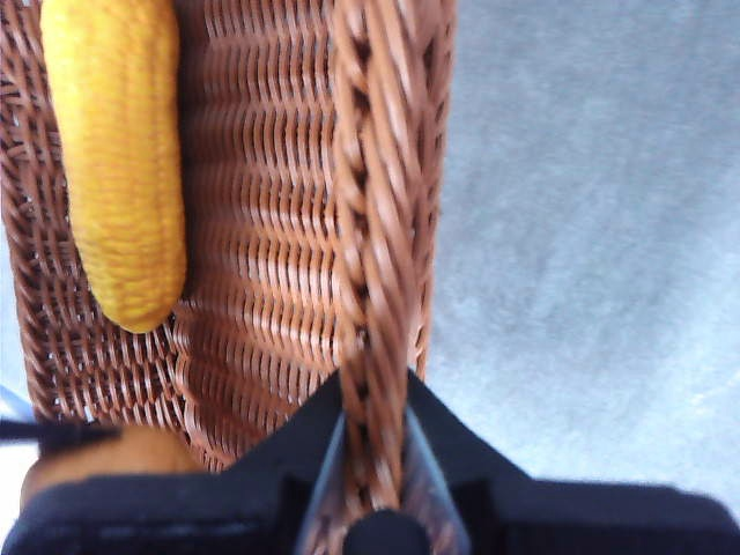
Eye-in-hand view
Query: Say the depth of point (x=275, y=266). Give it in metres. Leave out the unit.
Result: 0.188
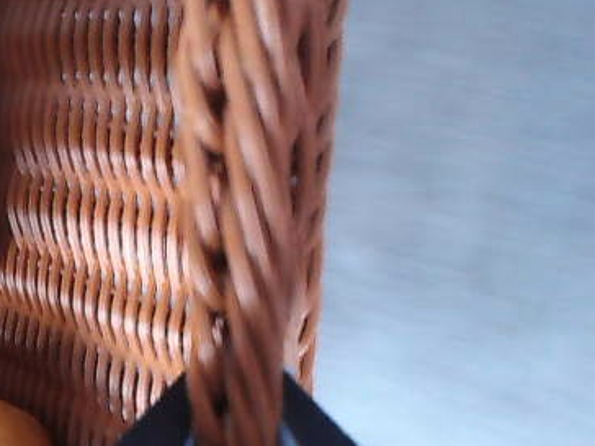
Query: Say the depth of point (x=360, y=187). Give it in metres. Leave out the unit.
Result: 0.273
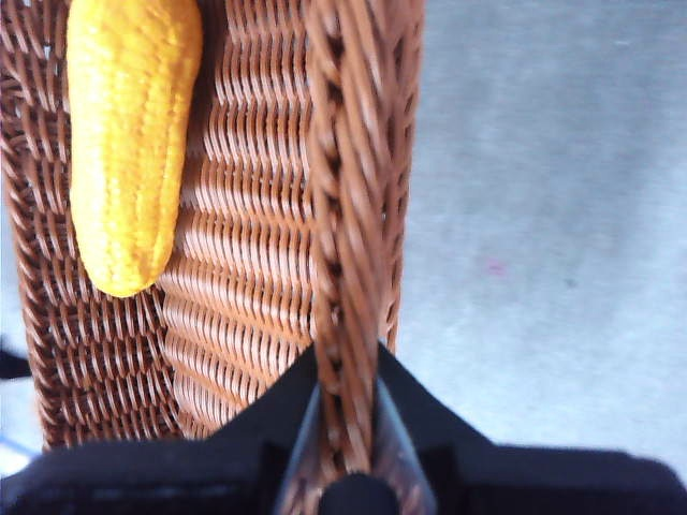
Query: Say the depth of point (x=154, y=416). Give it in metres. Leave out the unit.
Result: 0.238
